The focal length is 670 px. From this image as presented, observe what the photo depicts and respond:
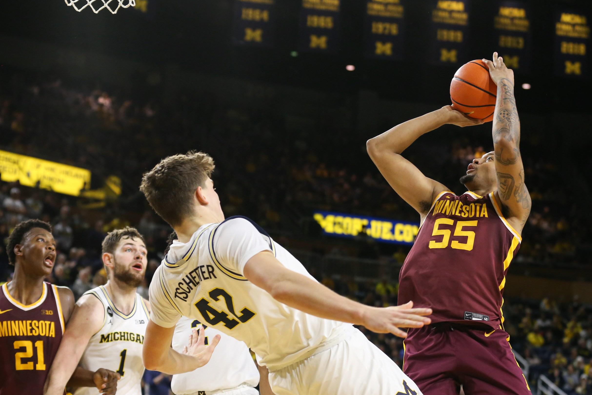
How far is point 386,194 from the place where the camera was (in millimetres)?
21859

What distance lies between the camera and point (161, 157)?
1935 centimetres

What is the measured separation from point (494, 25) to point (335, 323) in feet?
58.5

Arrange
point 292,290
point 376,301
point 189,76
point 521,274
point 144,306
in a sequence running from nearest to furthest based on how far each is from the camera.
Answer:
point 292,290, point 144,306, point 376,301, point 521,274, point 189,76

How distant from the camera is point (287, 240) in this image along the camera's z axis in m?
18.8

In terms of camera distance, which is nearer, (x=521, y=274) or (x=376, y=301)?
(x=376, y=301)

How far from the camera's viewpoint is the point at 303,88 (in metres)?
24.4

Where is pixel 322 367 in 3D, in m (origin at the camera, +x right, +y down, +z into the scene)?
(0.11, 0.69, 2.72)

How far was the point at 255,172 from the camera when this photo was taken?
2122 centimetres

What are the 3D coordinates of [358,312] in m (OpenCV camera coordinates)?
(0.21, 0.40, 2.31)

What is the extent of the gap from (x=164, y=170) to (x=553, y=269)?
18.9 meters

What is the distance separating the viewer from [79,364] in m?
4.51

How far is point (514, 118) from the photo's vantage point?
3.81 metres

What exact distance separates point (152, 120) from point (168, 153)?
138 cm

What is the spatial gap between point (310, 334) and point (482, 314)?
132 cm

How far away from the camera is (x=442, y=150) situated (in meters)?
23.8

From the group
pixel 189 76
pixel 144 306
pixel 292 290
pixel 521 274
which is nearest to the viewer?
pixel 292 290

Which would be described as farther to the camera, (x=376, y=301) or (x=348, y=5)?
(x=348, y=5)

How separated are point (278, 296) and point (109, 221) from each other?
14554 millimetres

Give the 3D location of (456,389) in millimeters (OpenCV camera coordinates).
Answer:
(869, 1039, 3633)

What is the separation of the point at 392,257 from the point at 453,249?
16107 millimetres

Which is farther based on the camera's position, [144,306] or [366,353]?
[144,306]

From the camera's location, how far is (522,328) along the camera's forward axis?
16810 mm
